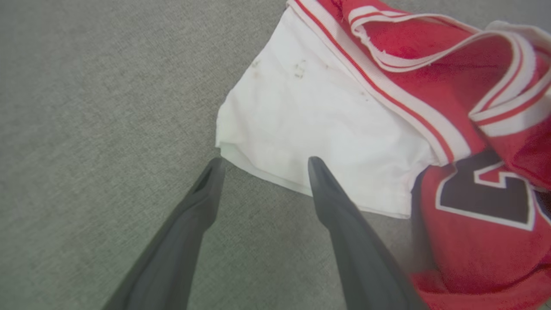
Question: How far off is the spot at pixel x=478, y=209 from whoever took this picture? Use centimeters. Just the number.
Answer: 10.8

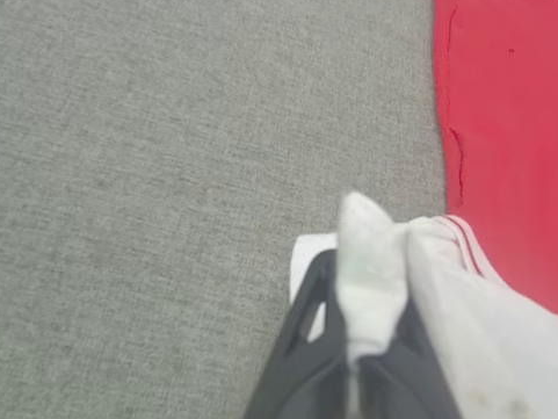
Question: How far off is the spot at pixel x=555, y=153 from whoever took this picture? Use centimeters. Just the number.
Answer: 26.5

